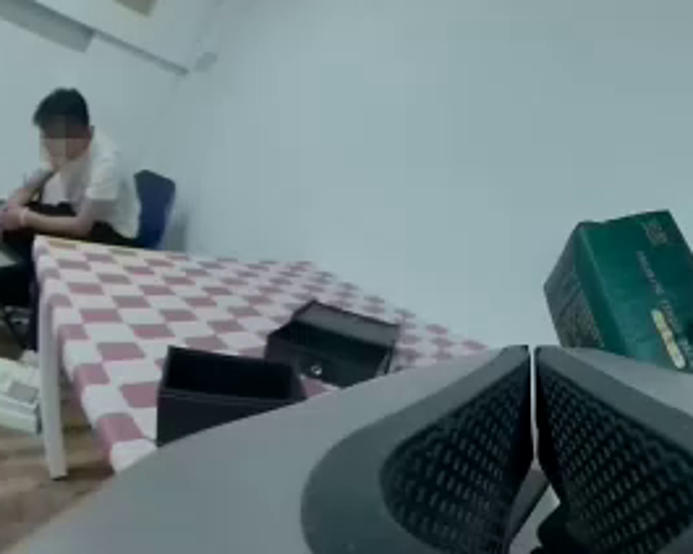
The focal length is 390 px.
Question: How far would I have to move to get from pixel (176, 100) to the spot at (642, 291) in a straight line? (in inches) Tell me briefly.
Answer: approx 124.5 inches

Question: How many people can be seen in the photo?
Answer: There is one person in the photo.

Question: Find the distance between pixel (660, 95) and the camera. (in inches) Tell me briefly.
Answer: Maybe 31.5 inches.

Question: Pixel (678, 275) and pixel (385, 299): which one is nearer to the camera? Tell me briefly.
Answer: Going with pixel (678, 275).

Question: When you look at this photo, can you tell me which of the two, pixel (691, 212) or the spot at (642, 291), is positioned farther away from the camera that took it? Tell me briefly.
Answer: Pixel (691, 212) is deeper.

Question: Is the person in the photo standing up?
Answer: No, the person is sitting down.

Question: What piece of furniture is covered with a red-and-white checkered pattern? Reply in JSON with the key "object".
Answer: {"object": "table"}

